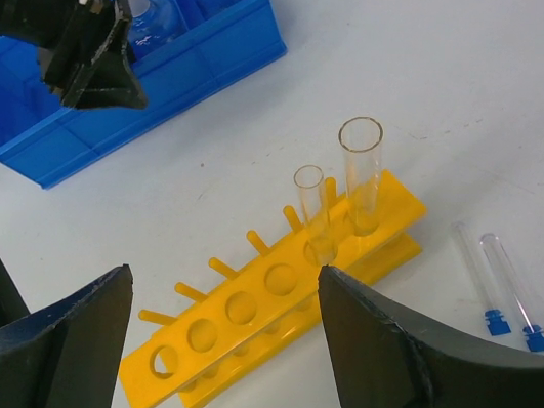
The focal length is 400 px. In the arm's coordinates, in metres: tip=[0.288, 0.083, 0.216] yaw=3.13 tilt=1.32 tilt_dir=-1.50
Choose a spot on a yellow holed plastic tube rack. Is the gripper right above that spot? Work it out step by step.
Yellow holed plastic tube rack: at (236, 326)
Spot straight below the gripper: (306, 346)
Error right in the picture: about -0.033 m
Error up in the picture: about 0.004 m
Picture right, in the arm's axes = (cos(yaw), sin(yaw)) = (cos(3.13), sin(3.13)) = (-1.000, 0.012)
Picture up, in the arm's axes = (-sin(yaw), cos(yaw)) = (-0.012, -1.000)
Move = error right * picture right + error up * picture up = -0.033 * (-1.000, 0.012) + 0.004 * (-0.012, -1.000) = (0.033, -0.004) m
Goal = tip + move = (0.288, 0.083) + (0.033, -0.004) = (0.321, 0.079) m
Distance to move = sqrt(0.033^2 + (-0.004)^2) = 0.033 m
Lined up (within 0.02 m)? 0.033 >= 0.02, so no
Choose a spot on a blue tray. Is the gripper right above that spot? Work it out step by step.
Blue tray: at (46, 141)
Spot straight below the gripper: (306, 346)
Error right in the picture: about -0.251 m
Error up in the picture: about 0.217 m
Picture right, in the arm's axes = (cos(yaw), sin(yaw)) = (cos(3.13), sin(3.13)) = (-1.000, 0.012)
Picture up, in the arm's axes = (-sin(yaw), cos(yaw)) = (-0.012, -1.000)
Move = error right * picture right + error up * picture up = -0.251 * (-1.000, 0.012) + 0.217 * (-0.012, -1.000) = (0.248, -0.220) m
Goal = tip + move = (0.288, 0.083) + (0.248, -0.220) = (0.536, -0.137) m
Distance to move = sqrt(0.248^2 + (-0.220)^2) = 0.332 m
Lined up (within 0.02 m)? 0.332 >= 0.02, so no
